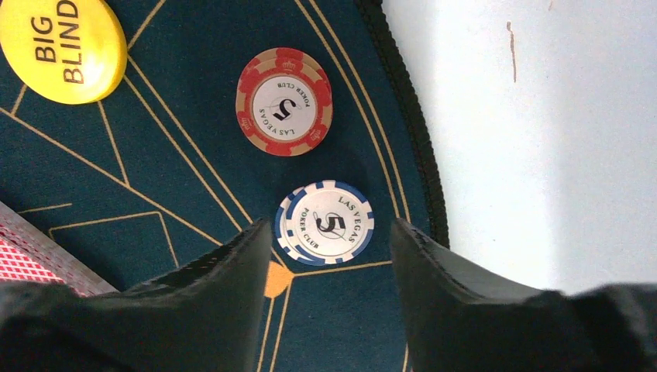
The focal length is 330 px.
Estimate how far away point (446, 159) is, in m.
0.160
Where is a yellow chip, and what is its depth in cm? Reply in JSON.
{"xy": [62, 38], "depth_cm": 13.7}
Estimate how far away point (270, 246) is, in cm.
15.3
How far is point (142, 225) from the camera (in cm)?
16.7
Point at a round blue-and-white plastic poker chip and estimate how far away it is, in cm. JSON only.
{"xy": [329, 215], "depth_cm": 15.0}
